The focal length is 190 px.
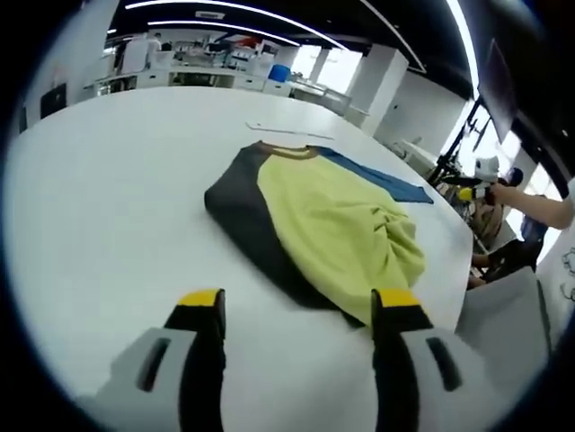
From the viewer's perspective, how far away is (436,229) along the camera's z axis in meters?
0.389

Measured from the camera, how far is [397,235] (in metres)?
0.233

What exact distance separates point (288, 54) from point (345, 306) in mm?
8007

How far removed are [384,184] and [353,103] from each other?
4.497m

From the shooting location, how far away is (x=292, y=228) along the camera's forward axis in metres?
0.204

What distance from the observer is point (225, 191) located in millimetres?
204

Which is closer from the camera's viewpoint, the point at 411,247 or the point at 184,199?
the point at 184,199

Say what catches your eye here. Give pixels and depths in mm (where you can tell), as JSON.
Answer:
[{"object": "blue sleeve", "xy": [382, 180], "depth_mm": 457}, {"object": "person", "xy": [539, 209]}, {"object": "tan collar", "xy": [292, 153], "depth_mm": 369}, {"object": "white table", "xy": [107, 207]}, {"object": "thin pale strip", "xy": [290, 132], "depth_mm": 491}]

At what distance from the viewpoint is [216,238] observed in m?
0.180

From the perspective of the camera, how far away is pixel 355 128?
3.090ft

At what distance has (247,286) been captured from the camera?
0.509 ft

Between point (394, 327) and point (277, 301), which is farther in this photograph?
point (277, 301)

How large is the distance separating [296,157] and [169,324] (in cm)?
34.7

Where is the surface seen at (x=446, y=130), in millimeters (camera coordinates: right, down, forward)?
(3707, -1975, 3220)

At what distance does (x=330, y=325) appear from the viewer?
0.494 feet

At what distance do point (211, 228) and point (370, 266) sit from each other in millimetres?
178

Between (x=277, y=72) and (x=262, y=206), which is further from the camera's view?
(x=277, y=72)

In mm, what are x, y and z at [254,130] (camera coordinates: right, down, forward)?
(-101, -197, 428)
